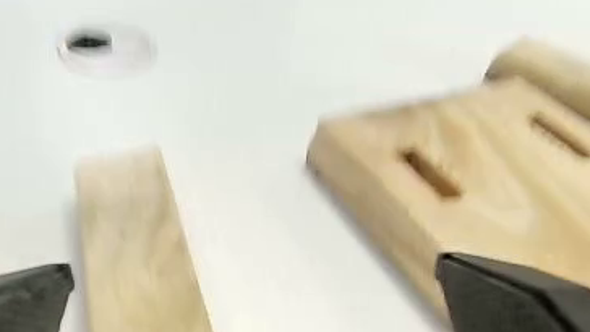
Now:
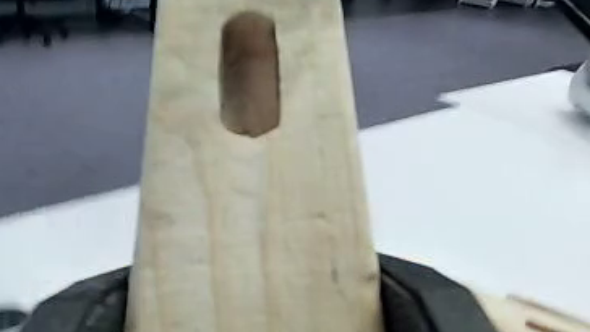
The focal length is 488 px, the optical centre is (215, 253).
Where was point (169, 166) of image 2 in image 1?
moved
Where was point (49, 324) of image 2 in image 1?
on the gripper
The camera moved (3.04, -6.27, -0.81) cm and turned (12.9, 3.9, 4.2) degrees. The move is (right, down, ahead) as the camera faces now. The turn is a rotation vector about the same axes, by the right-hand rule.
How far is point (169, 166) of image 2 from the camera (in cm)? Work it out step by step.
Match in image 1: it moved, so can't triangulate
Depth by eye ≈ 8.4 cm
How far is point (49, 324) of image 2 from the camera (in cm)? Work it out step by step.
Match in image 1: it moves with the camera, so can't triangulate
Depth by eye ≈ 6.9 cm
